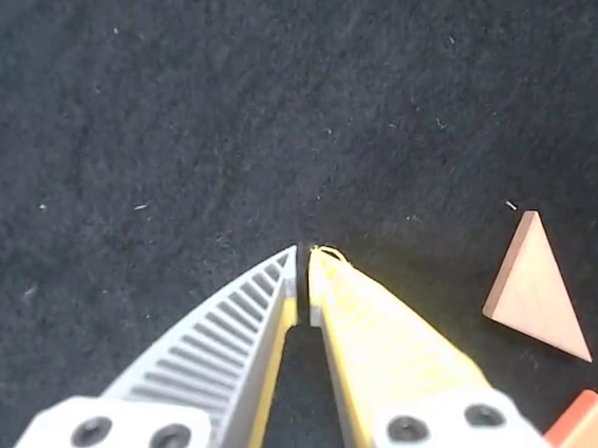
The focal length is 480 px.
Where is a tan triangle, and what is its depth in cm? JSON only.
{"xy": [529, 300], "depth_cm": 14.5}
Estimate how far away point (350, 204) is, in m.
0.146
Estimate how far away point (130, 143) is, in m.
0.142
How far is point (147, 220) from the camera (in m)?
0.142
